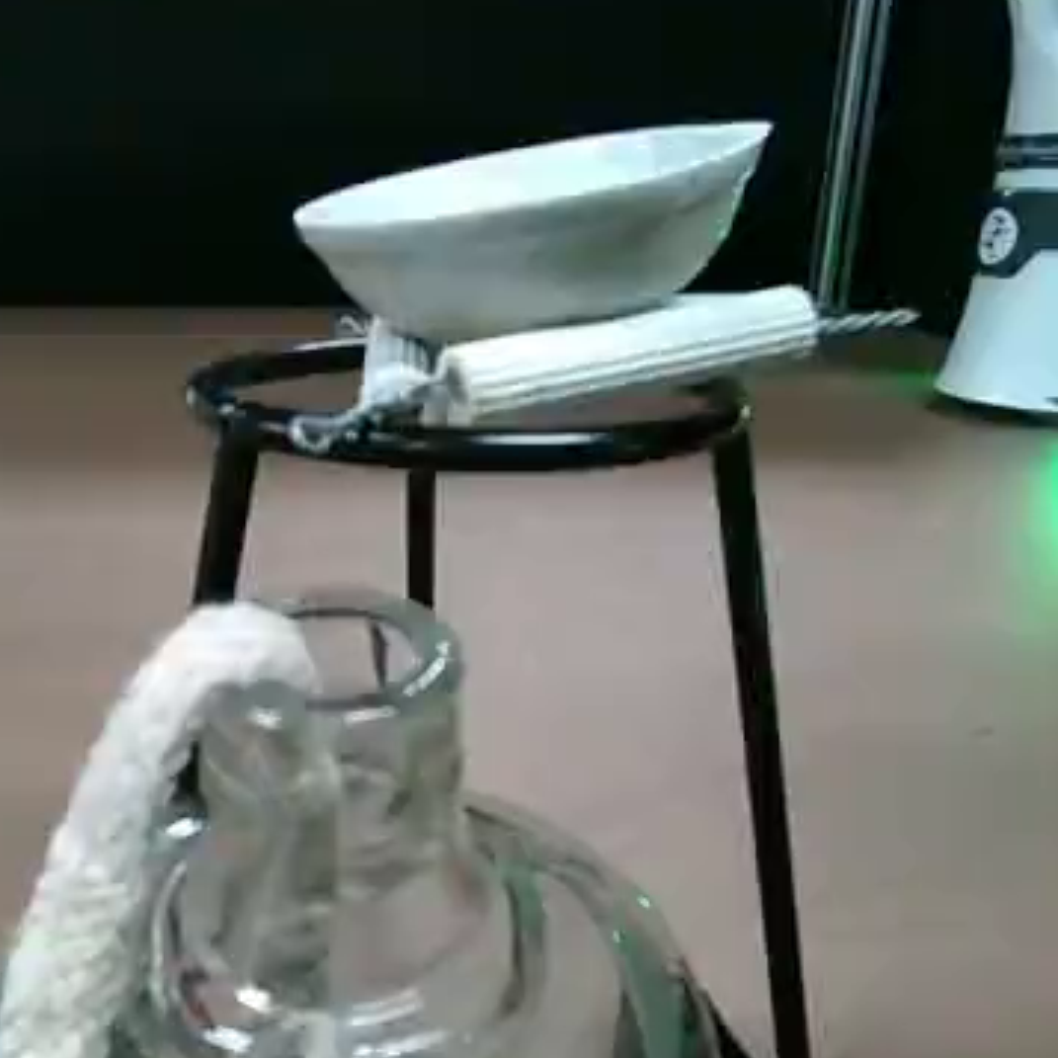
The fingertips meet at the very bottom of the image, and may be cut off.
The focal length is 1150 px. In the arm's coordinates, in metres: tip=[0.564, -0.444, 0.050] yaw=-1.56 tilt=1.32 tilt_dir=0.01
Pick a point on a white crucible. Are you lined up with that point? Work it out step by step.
White crucible: pixel (529, 205)
Spot straight below the gripper: (368, 1011)
Offset right in the picture: about 0.020 m
Offset up in the picture: about 0.021 m
Picture right, in the arm's axes = (cos(yaw), sin(yaw)) = (cos(-1.56), sin(-1.56)) = (0.011, -1.000)
Picture up, in the arm's axes = (-sin(yaw), cos(yaw)) = (1.000, 0.011)
Move = offset right * picture right + offset up * picture up = 0.020 * (0.011, -1.000) + 0.021 * (1.000, 0.011) = (0.021, -0.020) m
New position = tip + move = (0.564, -0.444) + (0.021, -0.020) = (0.585, -0.464) m
Distance to move = sqrt(0.021^2 + (-0.020)^2) = 0.029 m
Lined up (within 0.02 m)? 0.029 >= 0.02, so no
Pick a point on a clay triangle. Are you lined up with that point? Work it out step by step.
Clay triangle: pixel (614, 357)
Spot straight below the gripper: (368, 1011)
Offset right in the picture: about 0.032 m
Offset up in the picture: about 0.026 m
Picture right, in the arm's axes = (cos(yaw), sin(yaw)) = (cos(-1.56), sin(-1.56)) = (0.011, -1.000)
Picture up, in the arm's axes = (-sin(yaw), cos(yaw)) = (1.000, 0.011)
Move = offset right * picture right + offset up * picture up = 0.032 * (0.011, -1.000) + 0.026 * (1.000, 0.011) = (0.026, -0.032) m
New position = tip + move = (0.564, -0.444) + (0.026, -0.032) = (0.590, -0.476) m
Distance to move = sqrt(0.026^2 + (-0.032)^2) = 0.041 m
Lined up (within 0.02 m)? 0.041 >= 0.02, so no
